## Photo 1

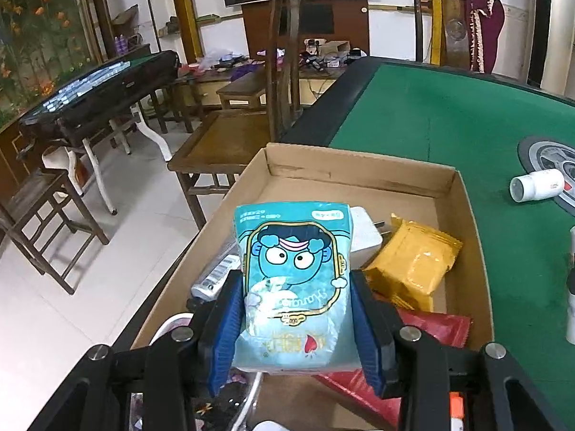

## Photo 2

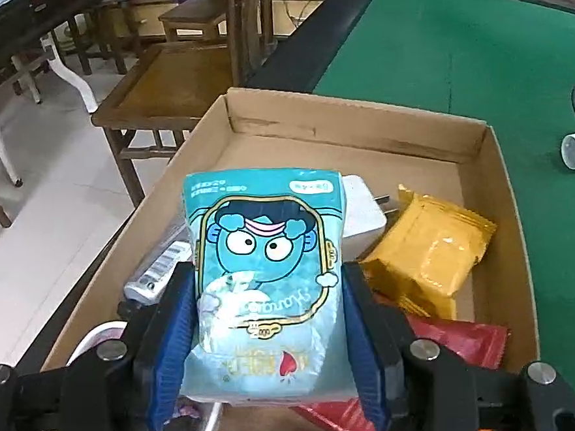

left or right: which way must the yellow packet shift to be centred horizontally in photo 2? left
